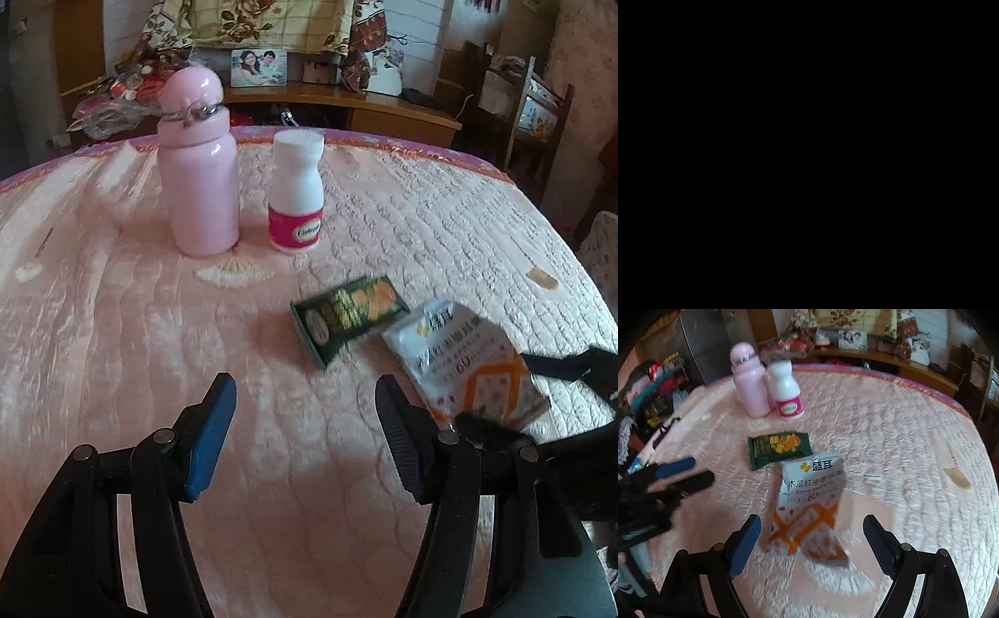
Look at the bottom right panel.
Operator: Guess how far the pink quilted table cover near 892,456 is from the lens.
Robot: 18.6 centimeters from the camera.
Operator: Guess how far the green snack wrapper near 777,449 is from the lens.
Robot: 18.2 centimeters from the camera.
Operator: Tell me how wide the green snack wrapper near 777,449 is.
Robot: Something like 3.8 centimeters.
